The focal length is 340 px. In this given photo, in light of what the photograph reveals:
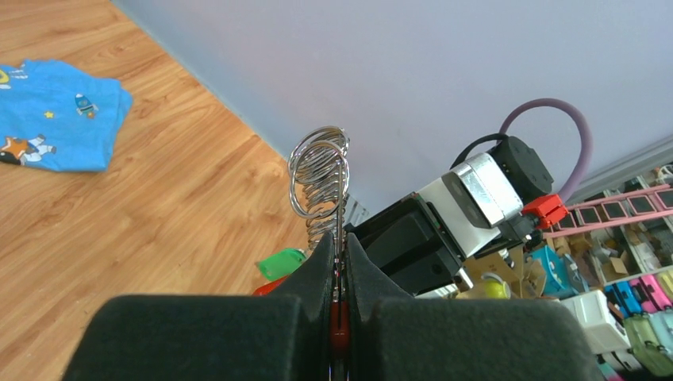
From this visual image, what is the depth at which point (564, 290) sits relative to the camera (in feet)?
9.898

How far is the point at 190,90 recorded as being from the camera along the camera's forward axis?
0.727 meters

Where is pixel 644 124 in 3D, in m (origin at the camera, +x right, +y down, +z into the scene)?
(0.547, -0.126, 0.612)

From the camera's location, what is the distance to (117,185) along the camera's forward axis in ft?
1.759

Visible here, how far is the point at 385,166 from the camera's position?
823mm

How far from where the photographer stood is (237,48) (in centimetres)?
74.0

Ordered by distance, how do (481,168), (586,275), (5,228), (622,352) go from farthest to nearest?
1. (586,275)
2. (622,352)
3. (5,228)
4. (481,168)

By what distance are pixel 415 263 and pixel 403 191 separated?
630mm

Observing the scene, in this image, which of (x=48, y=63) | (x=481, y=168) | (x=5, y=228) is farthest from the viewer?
(x=48, y=63)

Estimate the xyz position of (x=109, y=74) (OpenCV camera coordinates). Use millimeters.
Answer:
(-428, -220, 622)

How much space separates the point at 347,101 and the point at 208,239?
40.2 cm

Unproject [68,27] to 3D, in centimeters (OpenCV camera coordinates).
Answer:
(-49.6, -30.1, 61.2)

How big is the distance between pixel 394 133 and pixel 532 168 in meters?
0.500

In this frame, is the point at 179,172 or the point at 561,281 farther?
the point at 561,281

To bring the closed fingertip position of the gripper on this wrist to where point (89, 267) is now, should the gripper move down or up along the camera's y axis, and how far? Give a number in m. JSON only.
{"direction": "down", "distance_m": 0.081}

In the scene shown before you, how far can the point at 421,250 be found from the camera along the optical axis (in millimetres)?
238

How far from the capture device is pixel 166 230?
0.553 meters

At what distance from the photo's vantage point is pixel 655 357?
2.682 m

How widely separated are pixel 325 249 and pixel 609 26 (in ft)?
2.197

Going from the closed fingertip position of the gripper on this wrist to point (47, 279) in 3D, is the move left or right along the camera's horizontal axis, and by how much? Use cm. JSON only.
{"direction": "left", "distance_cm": 37.1}

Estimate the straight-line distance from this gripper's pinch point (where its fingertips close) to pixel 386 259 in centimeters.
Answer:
10.2

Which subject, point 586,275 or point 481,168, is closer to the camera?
point 481,168

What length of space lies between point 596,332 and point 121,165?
3540 mm

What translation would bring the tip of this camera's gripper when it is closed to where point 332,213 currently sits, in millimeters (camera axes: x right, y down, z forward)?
(-4, -9, 20)

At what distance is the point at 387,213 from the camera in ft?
0.847

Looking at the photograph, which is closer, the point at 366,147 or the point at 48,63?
the point at 48,63

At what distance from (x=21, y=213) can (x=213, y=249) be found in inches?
10.09
